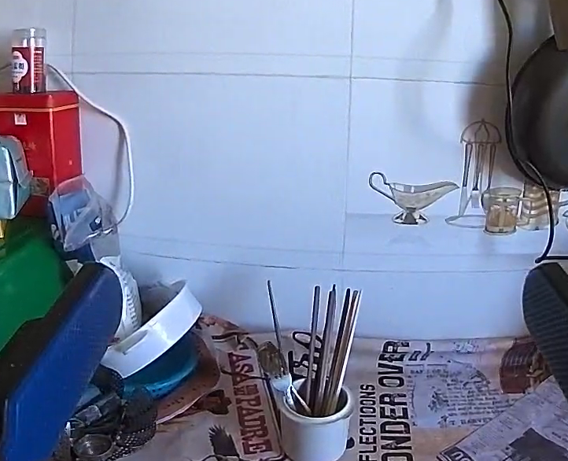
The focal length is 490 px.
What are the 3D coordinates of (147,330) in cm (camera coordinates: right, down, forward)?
(-17.5, 13.3, 60.2)

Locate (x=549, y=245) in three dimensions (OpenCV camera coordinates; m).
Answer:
(0.419, 0.041, 0.692)

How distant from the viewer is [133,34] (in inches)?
25.82

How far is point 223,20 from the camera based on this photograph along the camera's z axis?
0.634 meters

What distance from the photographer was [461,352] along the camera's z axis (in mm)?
744

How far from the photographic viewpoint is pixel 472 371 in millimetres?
745

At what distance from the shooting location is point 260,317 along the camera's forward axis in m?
0.791

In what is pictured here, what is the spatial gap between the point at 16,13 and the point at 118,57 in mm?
223

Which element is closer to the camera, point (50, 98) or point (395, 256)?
point (50, 98)

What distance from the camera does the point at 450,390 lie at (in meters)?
0.703

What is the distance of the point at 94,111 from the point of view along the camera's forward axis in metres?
0.702

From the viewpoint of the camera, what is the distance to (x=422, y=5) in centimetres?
59.3

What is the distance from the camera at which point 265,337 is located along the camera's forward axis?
0.769 meters

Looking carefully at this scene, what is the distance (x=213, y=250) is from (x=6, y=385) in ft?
2.236

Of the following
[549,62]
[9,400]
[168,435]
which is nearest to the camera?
[9,400]

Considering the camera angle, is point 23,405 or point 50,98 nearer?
point 23,405

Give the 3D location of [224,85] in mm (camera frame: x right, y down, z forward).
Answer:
(-87, -205, 667)

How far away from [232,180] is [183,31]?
0.756 ft

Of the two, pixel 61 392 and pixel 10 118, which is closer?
pixel 61 392

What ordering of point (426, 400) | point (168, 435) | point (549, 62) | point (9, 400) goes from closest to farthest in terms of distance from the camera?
point (9, 400) → point (549, 62) → point (168, 435) → point (426, 400)

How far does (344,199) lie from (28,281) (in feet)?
1.509

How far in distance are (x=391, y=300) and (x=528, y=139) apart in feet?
1.073

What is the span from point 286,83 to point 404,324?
0.425 m
